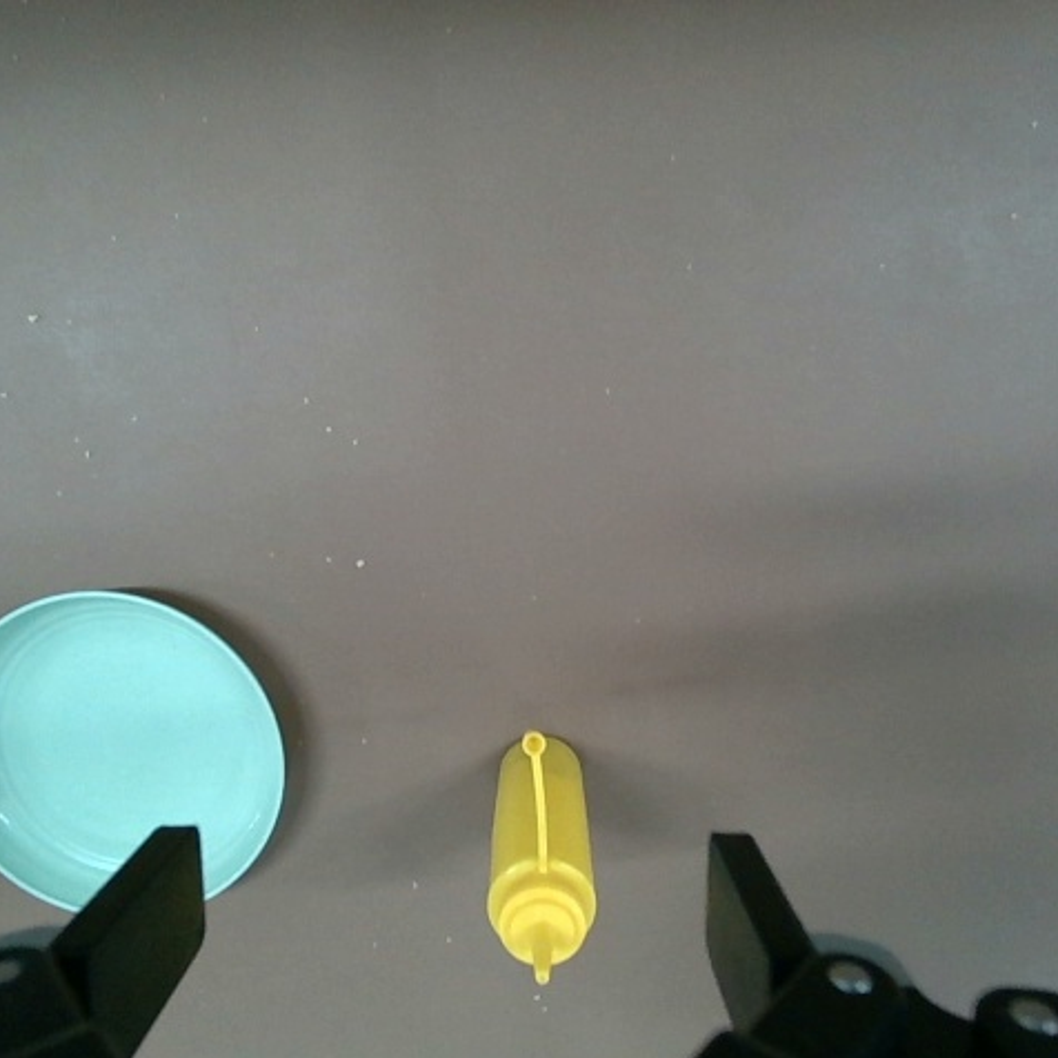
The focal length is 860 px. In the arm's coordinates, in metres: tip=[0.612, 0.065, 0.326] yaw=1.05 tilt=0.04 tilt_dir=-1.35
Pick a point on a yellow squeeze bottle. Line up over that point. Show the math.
Yellow squeeze bottle: pixel (543, 872)
Where the gripper would land: (512, 560)
Offset right in the picture: about 0.016 m
Offset up in the picture: about -0.120 m
Picture right, in the arm's axes = (cos(yaw), sin(yaw)) = (cos(1.05), sin(1.05)) = (0.498, 0.867)
Picture up, in the arm's axes = (-sin(yaw), cos(yaw)) = (-0.867, 0.498)
Move = offset right * picture right + offset up * picture up = 0.016 * (0.498, 0.867) + (-0.120) * (-0.867, 0.498) = (0.112, -0.046) m
Target = tip + move = (0.612, 0.065) + (0.112, -0.046) = (0.724, 0.019) m
Length of the move = sqrt(0.112^2 + (-0.046)^2) = 0.121 m
Lined up before the move (within 0.02 m)? 0.121 >= 0.02, so no
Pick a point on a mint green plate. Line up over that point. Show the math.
Mint green plate: pixel (98, 723)
Where the gripper would land: (512, 560)
Offset right in the picture: about -0.245 m
Offset up in the picture: about -0.096 m
Picture right, in the arm's axes = (cos(yaw), sin(yaw)) = (cos(1.05), sin(1.05)) = (0.498, 0.867)
Picture up, in the arm's axes = (-sin(yaw), cos(yaw)) = (-0.867, 0.498)
Move = offset right * picture right + offset up * picture up = -0.245 * (0.498, 0.867) + (-0.096) * (-0.867, 0.498) = (-0.039, -0.260) m
Target = tip + move = (0.612, 0.065) + (-0.039, -0.260) = (0.573, -0.195) m
Length of the move = sqrt((-0.039)^2 + (-0.260)^2) = 0.263 m
Lined up before the move (within 0.02 m)? 0.263 >= 0.02, so no
